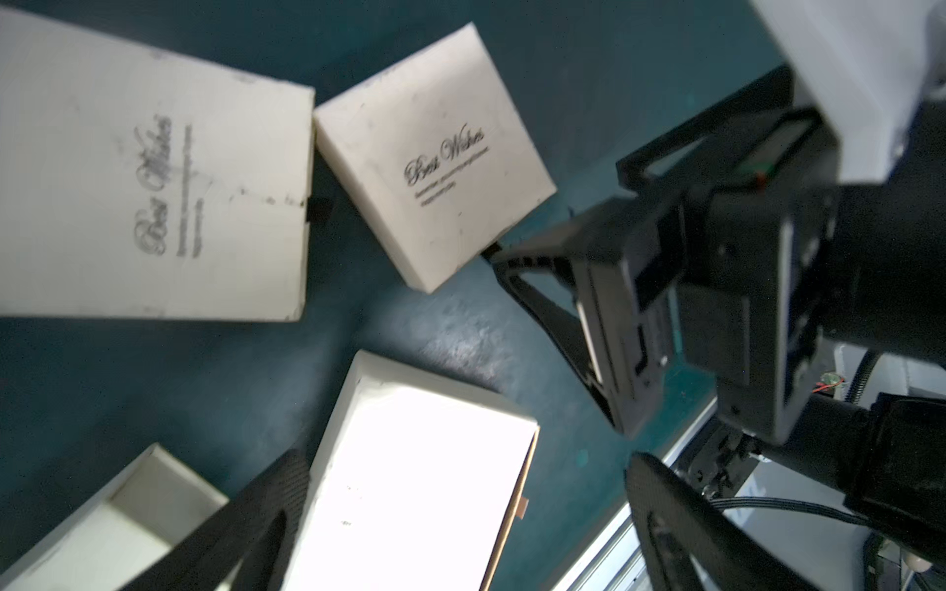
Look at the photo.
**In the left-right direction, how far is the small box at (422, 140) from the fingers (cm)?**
2.0 centimetres to the left

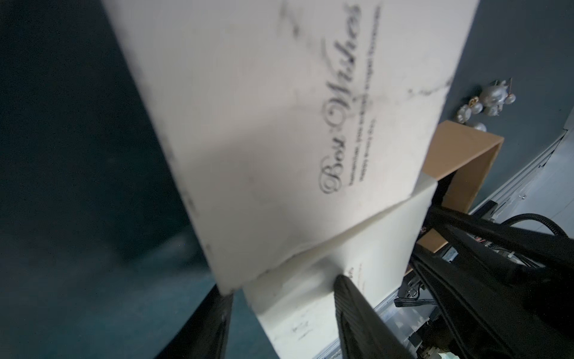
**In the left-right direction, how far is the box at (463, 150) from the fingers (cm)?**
12.3 centimetres to the right

